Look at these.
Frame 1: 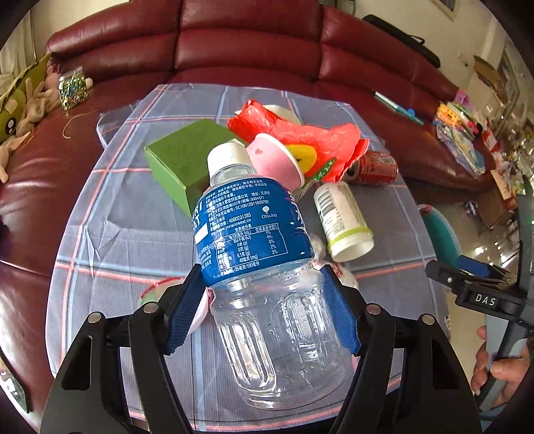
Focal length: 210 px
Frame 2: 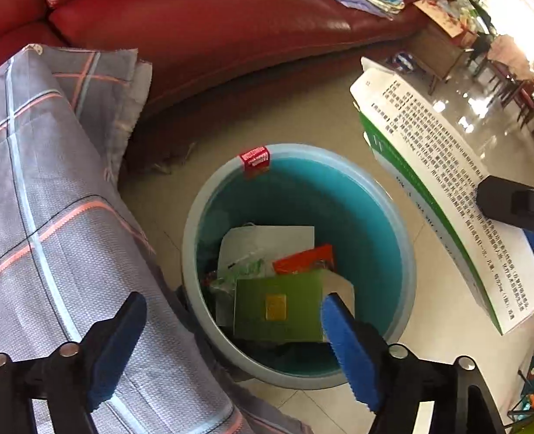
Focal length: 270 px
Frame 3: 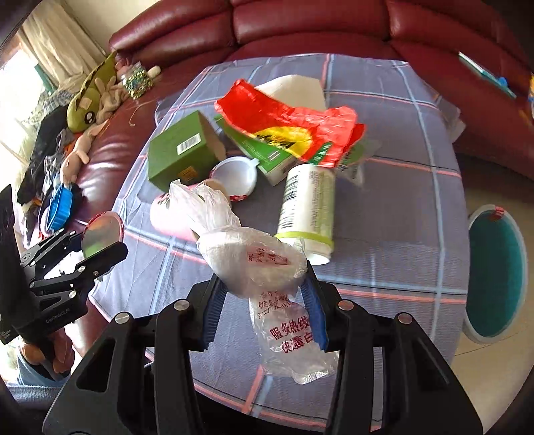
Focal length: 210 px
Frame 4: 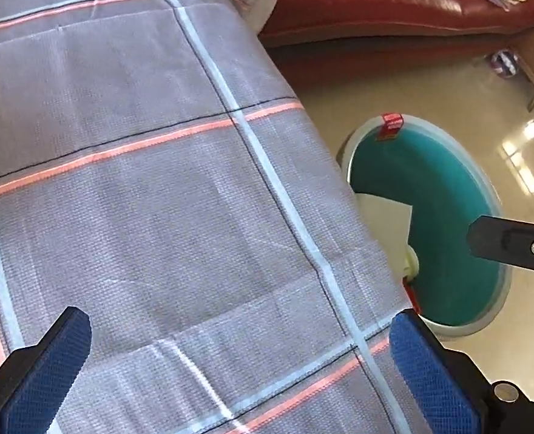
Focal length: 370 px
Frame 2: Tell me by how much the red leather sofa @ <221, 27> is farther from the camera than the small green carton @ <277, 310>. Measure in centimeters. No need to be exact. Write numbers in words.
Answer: Nineteen centimetres
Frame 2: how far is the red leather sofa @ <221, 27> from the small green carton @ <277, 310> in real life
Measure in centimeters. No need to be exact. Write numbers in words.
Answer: Fifty centimetres
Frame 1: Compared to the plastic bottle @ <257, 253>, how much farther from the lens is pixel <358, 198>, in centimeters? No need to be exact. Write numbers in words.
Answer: Twenty-one centimetres
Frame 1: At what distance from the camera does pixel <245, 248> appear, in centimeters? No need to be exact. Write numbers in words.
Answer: Nine centimetres
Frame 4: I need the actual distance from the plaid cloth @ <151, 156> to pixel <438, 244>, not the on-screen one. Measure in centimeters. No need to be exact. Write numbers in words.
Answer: Thirty-nine centimetres
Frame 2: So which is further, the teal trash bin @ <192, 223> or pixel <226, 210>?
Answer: Pixel <226, 210>
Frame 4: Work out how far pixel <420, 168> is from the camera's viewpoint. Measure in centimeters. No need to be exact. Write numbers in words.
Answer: Forty-three centimetres
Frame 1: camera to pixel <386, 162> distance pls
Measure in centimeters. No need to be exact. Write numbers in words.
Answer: Twenty-nine centimetres
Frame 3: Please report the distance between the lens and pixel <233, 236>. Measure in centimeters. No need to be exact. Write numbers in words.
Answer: Ten centimetres
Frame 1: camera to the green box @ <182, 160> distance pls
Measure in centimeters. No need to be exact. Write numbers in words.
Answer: Twenty centimetres
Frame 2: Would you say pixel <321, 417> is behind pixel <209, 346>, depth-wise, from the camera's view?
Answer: Yes
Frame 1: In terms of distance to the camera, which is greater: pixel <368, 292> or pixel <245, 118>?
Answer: Pixel <245, 118>
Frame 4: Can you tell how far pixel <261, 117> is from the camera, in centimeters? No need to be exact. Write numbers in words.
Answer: Twenty-four centimetres
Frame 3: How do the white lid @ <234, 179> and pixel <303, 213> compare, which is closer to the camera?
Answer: Pixel <303, 213>
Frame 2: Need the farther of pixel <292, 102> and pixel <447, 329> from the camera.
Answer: Pixel <292, 102>
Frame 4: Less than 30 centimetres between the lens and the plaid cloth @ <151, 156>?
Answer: Yes
